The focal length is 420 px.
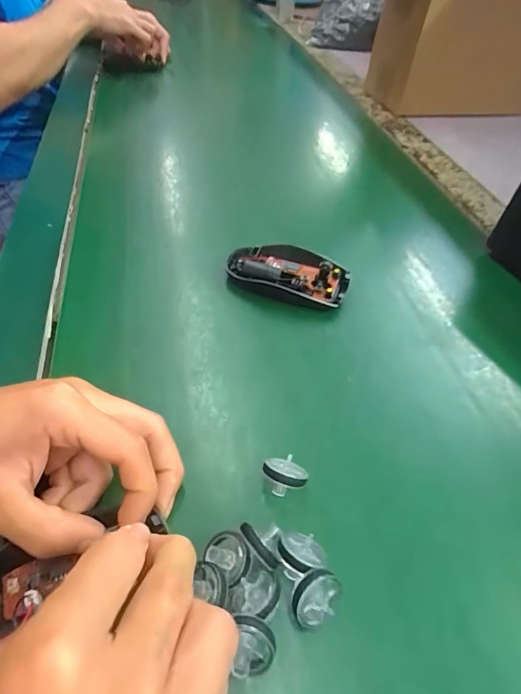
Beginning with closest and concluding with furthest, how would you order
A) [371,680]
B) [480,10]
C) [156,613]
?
1. [156,613]
2. [371,680]
3. [480,10]

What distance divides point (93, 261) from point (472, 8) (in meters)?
0.818

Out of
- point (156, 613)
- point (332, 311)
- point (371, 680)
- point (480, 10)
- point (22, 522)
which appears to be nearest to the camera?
point (156, 613)

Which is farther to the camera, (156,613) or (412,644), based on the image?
(412,644)

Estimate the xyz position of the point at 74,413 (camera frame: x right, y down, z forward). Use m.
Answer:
(-0.085, 0.030, 0.188)

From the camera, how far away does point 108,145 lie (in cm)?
75.9

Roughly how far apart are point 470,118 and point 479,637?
0.732 meters

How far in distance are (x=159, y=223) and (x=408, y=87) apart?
596 millimetres

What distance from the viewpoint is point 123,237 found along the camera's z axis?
897 millimetres

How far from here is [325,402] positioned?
3.606ft

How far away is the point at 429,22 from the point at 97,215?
2.244 ft

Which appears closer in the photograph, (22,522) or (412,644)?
(22,522)

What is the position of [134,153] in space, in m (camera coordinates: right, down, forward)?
(-0.228, -0.348, 0.755)

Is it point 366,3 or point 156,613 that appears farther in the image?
point 366,3

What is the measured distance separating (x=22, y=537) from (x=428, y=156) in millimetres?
594

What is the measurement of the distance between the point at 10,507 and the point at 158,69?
2.766ft

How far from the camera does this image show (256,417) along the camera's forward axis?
1053mm

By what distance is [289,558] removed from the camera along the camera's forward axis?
0.629ft

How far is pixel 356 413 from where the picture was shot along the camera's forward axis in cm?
101.2

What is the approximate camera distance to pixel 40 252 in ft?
1.362

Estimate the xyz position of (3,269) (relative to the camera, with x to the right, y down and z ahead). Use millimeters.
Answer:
(-262, -79, 423)

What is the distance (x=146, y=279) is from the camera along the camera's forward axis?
96.1 cm

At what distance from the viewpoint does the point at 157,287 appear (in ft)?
3.174
